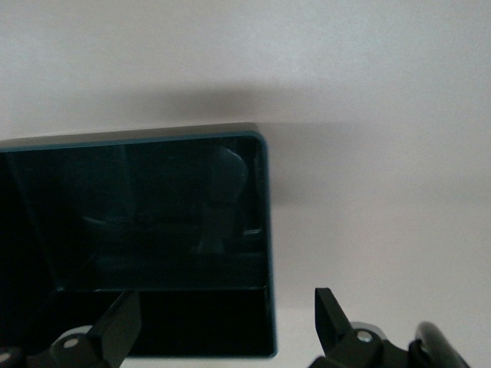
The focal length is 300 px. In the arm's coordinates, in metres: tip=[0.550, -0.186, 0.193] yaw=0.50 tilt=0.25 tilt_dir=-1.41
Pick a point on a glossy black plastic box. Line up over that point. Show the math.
Glossy black plastic box: pixel (157, 212)
Where the gripper would land: (250, 178)
Error right in the picture ≈ -0.116 m
Error up in the picture ≈ -0.046 m
Picture right, in the arm's axes = (cos(yaw), sin(yaw)) = (cos(0.50), sin(0.50)) = (0.878, 0.479)
Picture up, in the arm's axes = (-sin(yaw), cos(yaw)) = (-0.479, 0.878)
Move = error right * picture right + error up * picture up = -0.116 * (0.878, 0.479) + (-0.046) * (-0.479, 0.878) = (-0.080, -0.096) m
Goal = tip + move = (0.550, -0.186) + (-0.080, -0.096) = (0.470, -0.282) m
Distance to move = sqrt((-0.080)^2 + (-0.096)^2) = 0.125 m
Lined up before moving (within 0.02 m)? 0.125 >= 0.02, so no
